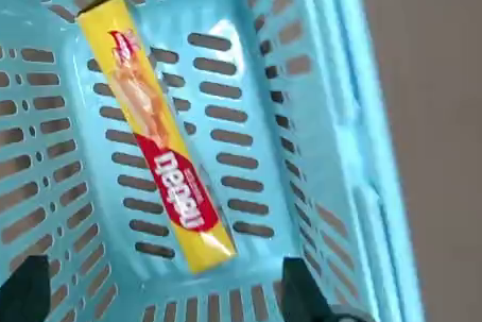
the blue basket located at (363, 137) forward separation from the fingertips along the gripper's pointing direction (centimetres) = 4.8
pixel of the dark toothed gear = Dark toothed gear not visible.
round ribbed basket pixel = Not in frame.
